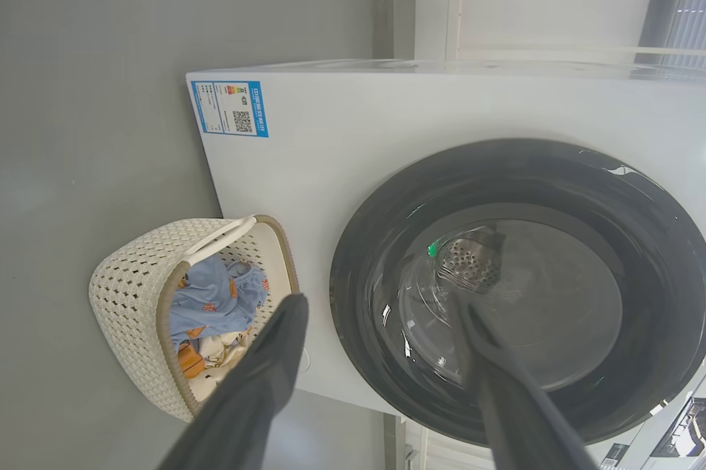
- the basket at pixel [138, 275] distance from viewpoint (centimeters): 37
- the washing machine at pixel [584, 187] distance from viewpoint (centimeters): 36
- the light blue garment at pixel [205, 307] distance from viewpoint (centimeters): 42
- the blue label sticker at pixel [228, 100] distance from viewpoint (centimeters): 45
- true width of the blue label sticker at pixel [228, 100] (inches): 3
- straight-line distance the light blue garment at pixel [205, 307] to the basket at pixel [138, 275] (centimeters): 8
